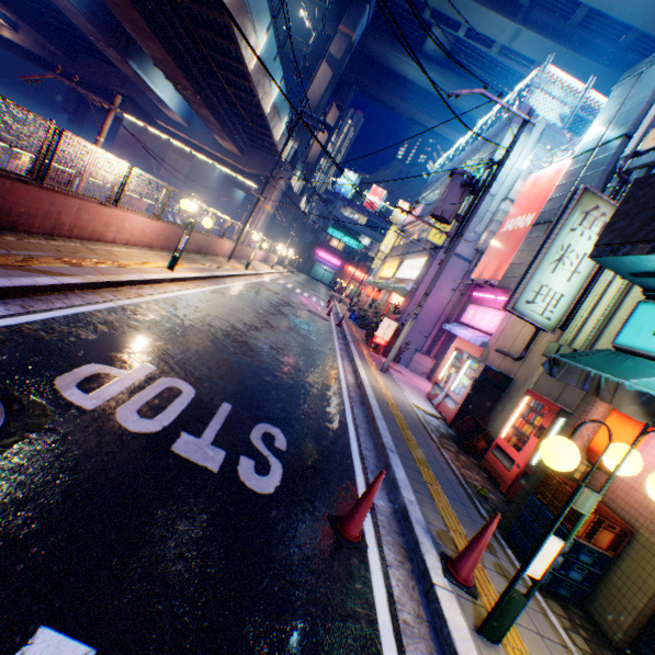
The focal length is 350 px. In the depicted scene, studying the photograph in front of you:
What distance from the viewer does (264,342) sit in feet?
30.9

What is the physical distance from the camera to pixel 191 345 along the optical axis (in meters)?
6.72

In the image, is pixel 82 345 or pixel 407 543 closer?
pixel 407 543

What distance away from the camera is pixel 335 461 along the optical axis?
5.39 metres

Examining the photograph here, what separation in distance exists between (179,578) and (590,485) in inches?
228

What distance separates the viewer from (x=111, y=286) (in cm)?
724

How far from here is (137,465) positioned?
3345 mm

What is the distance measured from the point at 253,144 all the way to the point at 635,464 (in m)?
34.4

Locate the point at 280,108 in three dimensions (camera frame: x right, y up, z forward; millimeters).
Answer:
(-3365, 15571, 24442)

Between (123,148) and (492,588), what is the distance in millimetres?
51702

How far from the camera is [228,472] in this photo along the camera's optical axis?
3.92 meters

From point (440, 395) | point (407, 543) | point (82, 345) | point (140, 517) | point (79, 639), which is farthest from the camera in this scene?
point (440, 395)

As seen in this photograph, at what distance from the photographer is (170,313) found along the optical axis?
7795mm

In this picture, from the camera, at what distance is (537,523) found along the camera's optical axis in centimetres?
505

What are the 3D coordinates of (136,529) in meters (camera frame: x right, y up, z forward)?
(-1.50, -1.58, 2.76)

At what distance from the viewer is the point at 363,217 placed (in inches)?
2565

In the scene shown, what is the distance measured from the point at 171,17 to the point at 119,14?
7.49ft

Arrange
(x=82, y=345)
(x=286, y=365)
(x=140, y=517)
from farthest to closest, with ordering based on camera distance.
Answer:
(x=286, y=365)
(x=82, y=345)
(x=140, y=517)

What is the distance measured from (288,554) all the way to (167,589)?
45.2 inches

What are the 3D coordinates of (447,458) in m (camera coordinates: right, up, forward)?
(2.51, -2.74, 7.52)

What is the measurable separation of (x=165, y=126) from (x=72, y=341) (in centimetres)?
3557

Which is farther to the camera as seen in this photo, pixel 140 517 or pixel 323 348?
pixel 323 348
